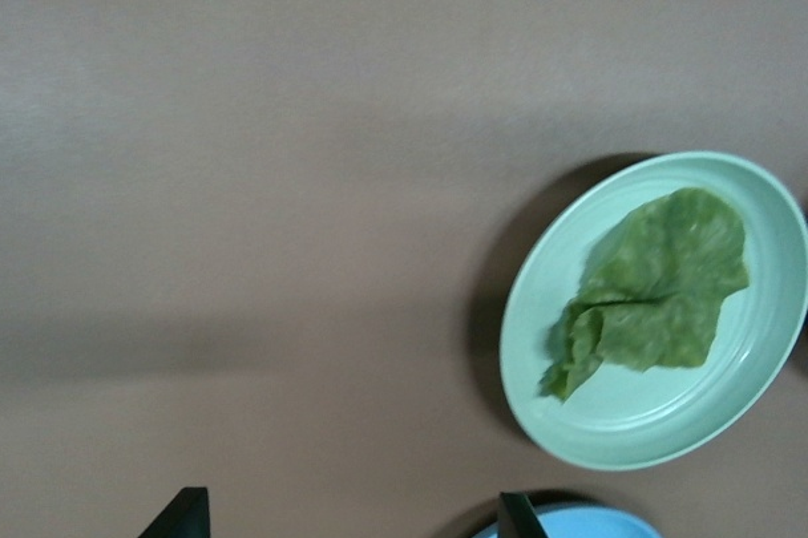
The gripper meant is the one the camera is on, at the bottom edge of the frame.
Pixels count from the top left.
### How much must you move, and which ways, to put your fingers on the lettuce seen at <655, 294>?
Move the gripper 17.0cm right, 6.8cm up and 14.8cm forward.

